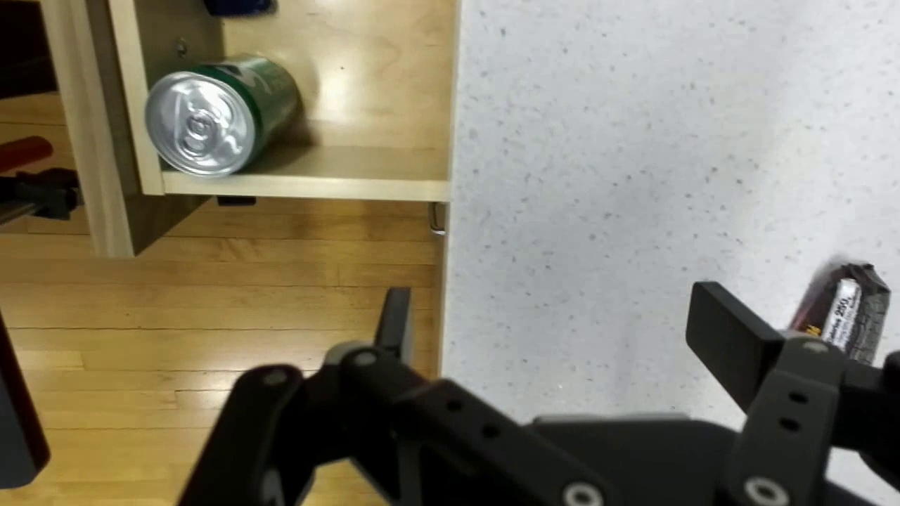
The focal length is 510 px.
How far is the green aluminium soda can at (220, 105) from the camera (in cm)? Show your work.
Real size ≈ 5.3 cm
Edges: (208, 64), (240, 168)
Apparent size = √((240 - 208)² + (168 - 64)²) = 109 px
Distance from the camera = focal length · real size / apparent size = 510 · 5.3 / 109 = 24.8 cm
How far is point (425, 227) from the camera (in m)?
1.142
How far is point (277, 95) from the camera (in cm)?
30.6
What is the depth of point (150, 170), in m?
0.281
